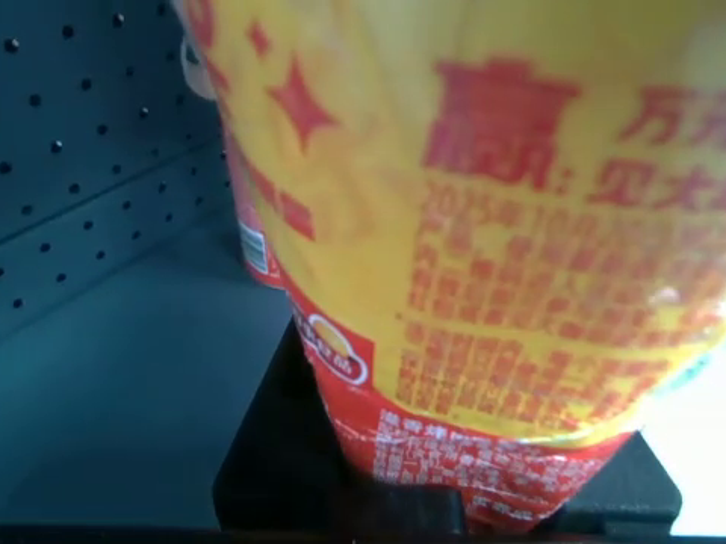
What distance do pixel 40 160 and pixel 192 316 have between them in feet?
0.361

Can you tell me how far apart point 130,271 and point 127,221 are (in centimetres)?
3.3

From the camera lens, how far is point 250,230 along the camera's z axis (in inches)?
11.39

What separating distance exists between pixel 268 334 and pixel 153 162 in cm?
12.2

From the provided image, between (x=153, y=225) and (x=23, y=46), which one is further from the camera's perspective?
(x=153, y=225)

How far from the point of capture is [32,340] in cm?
26.9

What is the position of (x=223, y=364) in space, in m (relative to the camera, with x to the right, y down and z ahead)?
(-0.076, 0.051, 0.272)

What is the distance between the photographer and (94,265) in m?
0.292

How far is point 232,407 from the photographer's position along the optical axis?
0.840 ft

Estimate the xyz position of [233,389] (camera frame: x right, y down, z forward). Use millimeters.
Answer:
(-68, 62, 263)

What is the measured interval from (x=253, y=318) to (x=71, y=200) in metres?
0.115

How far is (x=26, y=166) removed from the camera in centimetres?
23.8

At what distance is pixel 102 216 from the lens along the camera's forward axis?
0.925 feet

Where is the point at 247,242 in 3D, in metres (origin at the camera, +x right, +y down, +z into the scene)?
(-0.069, -0.018, 0.300)

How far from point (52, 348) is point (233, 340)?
9.5 centimetres

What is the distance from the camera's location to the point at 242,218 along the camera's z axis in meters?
0.290

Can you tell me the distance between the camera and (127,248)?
0.305 meters

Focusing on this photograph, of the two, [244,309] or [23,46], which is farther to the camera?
[244,309]

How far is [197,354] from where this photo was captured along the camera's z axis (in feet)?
0.902

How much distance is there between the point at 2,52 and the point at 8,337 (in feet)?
0.476
